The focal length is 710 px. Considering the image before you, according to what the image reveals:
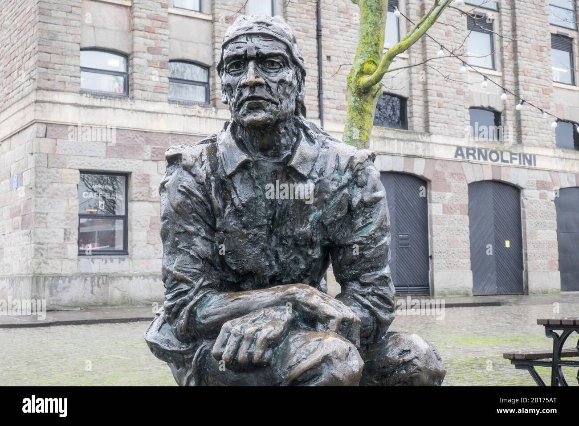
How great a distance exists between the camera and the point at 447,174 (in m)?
21.7

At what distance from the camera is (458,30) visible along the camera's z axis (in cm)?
2234

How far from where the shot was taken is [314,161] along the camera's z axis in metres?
3.00

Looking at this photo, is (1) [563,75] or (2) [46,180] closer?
(2) [46,180]

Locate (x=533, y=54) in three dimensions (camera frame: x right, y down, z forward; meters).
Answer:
(8.13, -5.28, 23.81)

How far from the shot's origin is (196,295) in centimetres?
273

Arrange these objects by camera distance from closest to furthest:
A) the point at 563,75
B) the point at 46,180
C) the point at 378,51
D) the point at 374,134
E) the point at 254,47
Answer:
the point at 254,47 → the point at 378,51 → the point at 46,180 → the point at 374,134 → the point at 563,75

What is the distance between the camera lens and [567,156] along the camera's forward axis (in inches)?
958

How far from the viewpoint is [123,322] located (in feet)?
43.0

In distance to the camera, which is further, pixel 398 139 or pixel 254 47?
pixel 398 139

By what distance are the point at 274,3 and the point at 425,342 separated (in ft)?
58.7

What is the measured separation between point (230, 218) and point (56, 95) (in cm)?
1438

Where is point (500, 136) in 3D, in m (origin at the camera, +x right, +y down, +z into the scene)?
(6.83, -2.48, 23.08)

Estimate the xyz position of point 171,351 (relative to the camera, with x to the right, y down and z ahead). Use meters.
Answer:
(-0.47, 0.55, 2.82)

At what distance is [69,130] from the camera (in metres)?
16.2

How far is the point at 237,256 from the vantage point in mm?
2916

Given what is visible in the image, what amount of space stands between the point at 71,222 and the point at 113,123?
2.50m

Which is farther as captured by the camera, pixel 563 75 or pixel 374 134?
pixel 563 75

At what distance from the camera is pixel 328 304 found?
258 centimetres

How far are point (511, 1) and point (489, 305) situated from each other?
11243mm

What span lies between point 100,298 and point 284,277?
1395cm

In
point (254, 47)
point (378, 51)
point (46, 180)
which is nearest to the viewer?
point (254, 47)
